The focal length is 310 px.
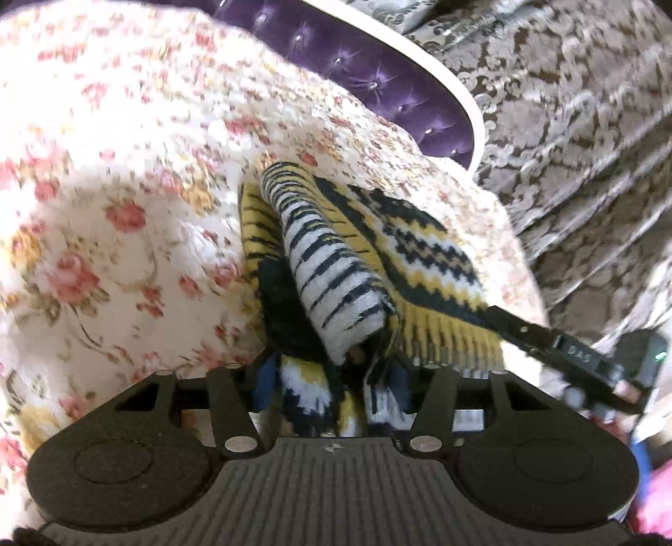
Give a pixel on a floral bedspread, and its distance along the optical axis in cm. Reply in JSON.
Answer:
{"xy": [126, 168], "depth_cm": 14.7}

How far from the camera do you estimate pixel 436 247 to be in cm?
25.4

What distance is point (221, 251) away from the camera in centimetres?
17.0

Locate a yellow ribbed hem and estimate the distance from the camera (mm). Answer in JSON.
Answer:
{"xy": [450, 340], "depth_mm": 190}

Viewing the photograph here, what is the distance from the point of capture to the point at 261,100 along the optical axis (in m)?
0.31

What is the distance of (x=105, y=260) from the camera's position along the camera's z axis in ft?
0.38

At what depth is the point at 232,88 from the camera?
288 mm

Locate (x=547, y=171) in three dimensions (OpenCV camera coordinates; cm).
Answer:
(64.3, -32.4, 73.1)

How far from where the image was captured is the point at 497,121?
669 millimetres

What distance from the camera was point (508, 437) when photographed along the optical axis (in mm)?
56

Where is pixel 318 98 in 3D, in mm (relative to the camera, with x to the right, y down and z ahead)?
(-20, -286, 432)

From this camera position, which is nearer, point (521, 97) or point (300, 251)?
point (300, 251)

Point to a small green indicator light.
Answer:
(660, 356)

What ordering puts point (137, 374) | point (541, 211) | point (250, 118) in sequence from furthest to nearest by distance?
point (541, 211), point (250, 118), point (137, 374)

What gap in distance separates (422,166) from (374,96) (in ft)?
0.62

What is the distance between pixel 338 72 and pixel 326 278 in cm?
58.4

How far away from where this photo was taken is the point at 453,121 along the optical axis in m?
0.65

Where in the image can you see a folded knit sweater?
(378, 261)

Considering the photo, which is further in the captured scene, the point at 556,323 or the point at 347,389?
the point at 556,323

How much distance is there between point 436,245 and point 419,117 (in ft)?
1.71

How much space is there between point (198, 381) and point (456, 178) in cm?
78.7

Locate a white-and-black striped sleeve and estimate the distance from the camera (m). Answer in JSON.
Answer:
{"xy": [332, 286], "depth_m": 0.134}
